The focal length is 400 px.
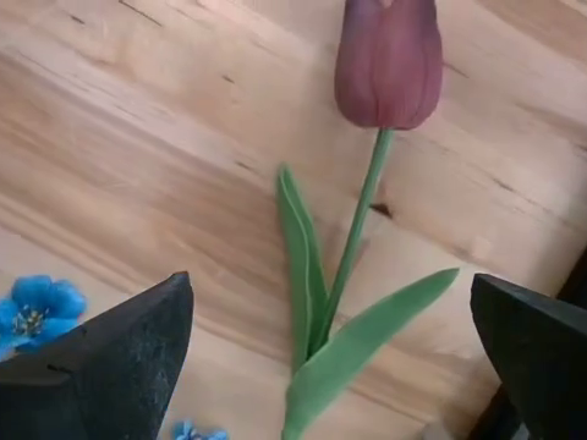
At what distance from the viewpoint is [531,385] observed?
82 mm

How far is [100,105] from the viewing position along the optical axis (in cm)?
15.1

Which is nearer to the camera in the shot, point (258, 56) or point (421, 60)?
point (421, 60)

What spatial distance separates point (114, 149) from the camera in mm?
154

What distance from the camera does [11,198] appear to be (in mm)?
155

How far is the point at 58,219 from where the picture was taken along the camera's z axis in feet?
0.517

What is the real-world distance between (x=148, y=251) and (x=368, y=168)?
0.095 meters

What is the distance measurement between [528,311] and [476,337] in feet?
0.343

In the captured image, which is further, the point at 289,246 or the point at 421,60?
the point at 289,246

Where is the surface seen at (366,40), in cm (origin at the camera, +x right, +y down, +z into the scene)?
(2.3, -5.7, 12.5)

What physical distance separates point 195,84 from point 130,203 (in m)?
0.053

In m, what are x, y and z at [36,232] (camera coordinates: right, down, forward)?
(-0.102, 0.005, 0.158)

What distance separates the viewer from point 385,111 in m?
0.130

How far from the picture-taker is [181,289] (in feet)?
0.315

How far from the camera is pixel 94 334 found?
7.1 centimetres

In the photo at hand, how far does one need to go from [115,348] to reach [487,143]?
15.3 cm

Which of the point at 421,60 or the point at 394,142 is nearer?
the point at 421,60

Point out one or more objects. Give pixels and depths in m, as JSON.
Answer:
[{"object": "maroon tulip", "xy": [388, 61], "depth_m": 0.123}, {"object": "desk", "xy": [64, 135], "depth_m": 0.152}]
